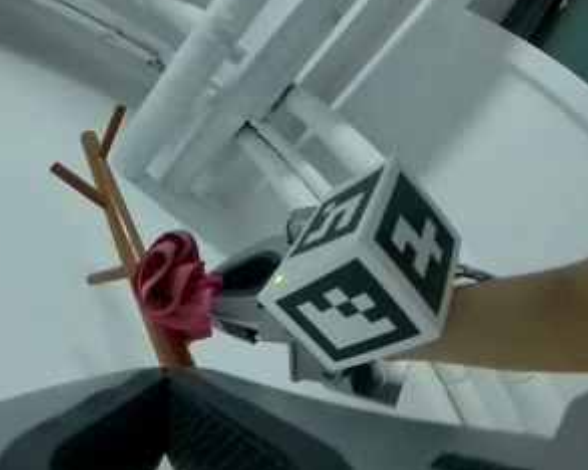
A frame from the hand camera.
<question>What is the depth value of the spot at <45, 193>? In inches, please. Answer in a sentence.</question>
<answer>I'd say 19.1in.</answer>
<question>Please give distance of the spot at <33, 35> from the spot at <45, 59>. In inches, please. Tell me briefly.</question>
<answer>Just about 10.4in.</answer>
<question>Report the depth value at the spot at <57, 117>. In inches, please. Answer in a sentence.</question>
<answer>I'd estimate 26.8in.</answer>
